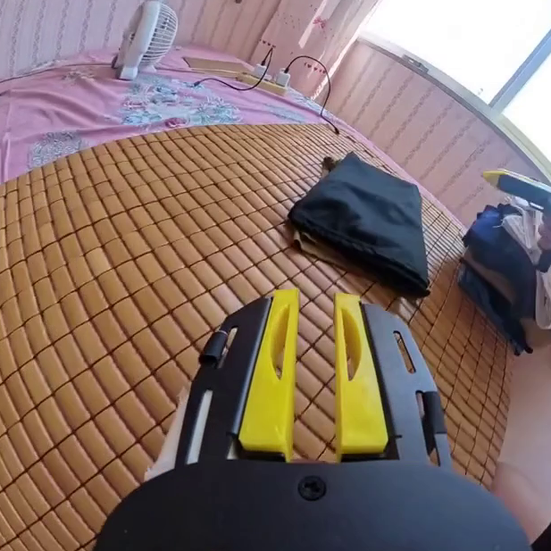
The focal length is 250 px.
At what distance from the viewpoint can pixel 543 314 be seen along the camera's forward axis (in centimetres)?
26.0

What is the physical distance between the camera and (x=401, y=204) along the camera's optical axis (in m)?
0.46

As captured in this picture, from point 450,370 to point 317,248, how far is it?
10.57 inches

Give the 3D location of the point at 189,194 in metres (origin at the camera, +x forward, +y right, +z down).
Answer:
(0.348, -0.126, -0.116)

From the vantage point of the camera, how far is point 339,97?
1.24m

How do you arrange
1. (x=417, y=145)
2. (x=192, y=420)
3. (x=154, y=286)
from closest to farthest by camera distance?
(x=192, y=420) → (x=154, y=286) → (x=417, y=145)

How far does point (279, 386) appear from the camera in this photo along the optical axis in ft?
0.24

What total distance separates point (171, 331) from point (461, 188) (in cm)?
137.0

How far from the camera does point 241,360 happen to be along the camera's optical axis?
0.08m

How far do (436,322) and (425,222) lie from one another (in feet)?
1.06

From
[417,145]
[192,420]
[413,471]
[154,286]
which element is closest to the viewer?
[413,471]

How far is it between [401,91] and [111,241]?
4.692 feet

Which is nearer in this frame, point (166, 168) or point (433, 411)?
point (433, 411)

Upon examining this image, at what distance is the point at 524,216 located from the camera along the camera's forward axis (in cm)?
30.5

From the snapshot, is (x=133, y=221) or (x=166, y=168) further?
(x=166, y=168)

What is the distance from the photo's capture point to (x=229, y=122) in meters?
0.53

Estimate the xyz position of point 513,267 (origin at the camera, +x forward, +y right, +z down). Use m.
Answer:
(0.319, 0.421, -0.022)

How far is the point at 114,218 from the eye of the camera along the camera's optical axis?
28.2cm

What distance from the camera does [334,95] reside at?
1250 mm

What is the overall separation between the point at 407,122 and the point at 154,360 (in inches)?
56.83

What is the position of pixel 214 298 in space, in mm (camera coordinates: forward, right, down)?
(263, -64, 24)

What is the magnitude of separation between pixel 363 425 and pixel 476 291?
529mm

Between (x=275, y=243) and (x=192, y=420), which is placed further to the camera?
(x=275, y=243)
